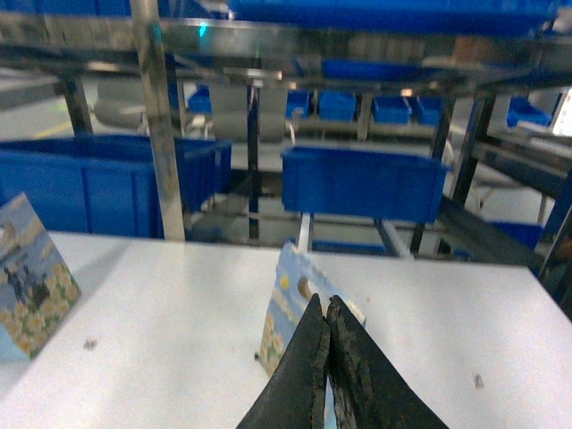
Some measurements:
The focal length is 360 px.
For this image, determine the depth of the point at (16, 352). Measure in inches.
around 15.9 in
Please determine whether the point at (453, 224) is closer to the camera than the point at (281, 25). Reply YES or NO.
NO
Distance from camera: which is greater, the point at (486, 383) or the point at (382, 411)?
the point at (486, 383)
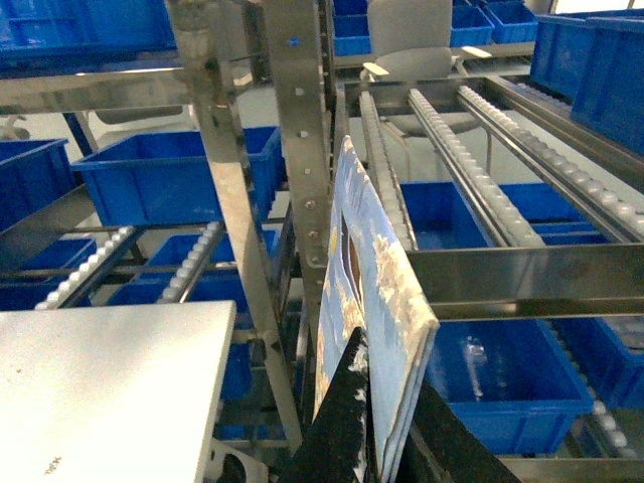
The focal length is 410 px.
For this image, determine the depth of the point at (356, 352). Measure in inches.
around 3.3 in
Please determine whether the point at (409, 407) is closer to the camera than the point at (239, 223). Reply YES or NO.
YES
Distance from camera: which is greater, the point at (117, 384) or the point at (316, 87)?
the point at (117, 384)
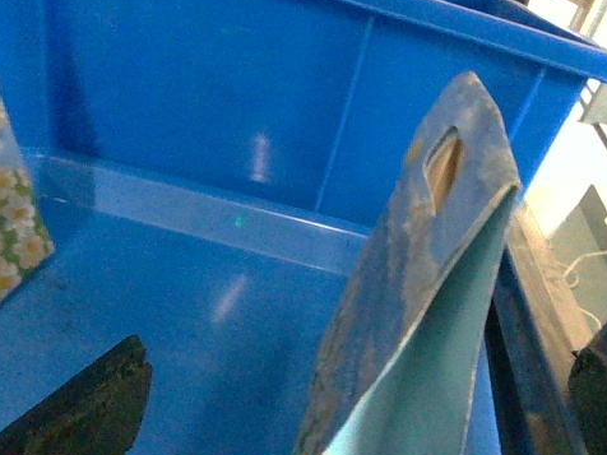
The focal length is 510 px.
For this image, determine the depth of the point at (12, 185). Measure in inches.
around 10.7 in
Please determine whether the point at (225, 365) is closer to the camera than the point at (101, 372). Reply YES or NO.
NO
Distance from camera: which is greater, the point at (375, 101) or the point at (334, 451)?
the point at (375, 101)
